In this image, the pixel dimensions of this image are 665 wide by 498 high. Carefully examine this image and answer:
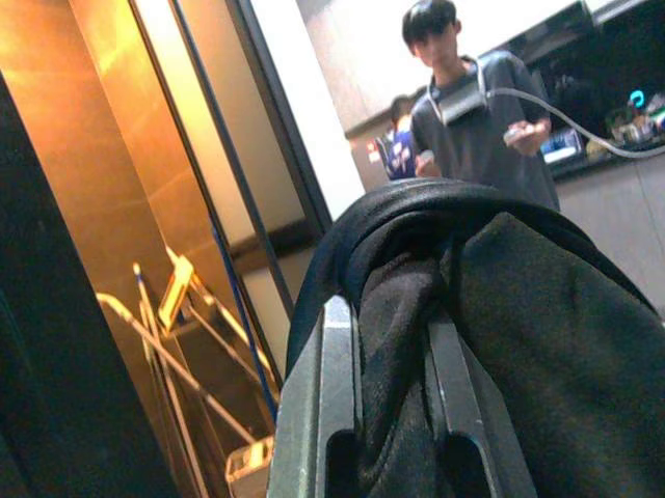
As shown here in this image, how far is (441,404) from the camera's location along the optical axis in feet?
0.235

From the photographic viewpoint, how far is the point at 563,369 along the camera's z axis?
89 millimetres

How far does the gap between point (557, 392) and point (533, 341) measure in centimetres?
1.1

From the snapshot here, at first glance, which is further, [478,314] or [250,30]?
[250,30]

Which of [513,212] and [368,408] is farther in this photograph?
[513,212]

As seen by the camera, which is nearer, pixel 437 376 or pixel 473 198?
pixel 437 376

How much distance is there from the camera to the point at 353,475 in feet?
0.228

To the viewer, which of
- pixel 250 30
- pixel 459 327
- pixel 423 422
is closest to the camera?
pixel 423 422

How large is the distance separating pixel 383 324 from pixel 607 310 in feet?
0.176

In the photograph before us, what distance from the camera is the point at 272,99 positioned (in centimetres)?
112.3

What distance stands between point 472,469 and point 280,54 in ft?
4.052

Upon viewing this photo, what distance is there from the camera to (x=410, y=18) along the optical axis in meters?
1.230

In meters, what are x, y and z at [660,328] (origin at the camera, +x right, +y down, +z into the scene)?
(0.074, 0.019, 0.094)

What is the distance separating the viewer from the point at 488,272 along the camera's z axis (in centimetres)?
9.6

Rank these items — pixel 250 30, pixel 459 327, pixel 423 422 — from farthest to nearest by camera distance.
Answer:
pixel 250 30 > pixel 459 327 > pixel 423 422

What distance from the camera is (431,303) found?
0.091 meters

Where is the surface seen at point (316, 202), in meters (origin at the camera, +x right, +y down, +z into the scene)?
(-0.039, -0.104, 1.101)

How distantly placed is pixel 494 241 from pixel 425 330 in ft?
0.095

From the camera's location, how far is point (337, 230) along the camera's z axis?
0.118 meters

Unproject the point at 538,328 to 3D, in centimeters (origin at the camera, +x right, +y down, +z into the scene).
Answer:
(4.5, 1.9, 9.2)

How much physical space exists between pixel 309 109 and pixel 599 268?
3.762 ft

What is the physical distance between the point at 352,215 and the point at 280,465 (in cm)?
6.6

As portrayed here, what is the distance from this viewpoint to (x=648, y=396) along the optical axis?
8.8 centimetres
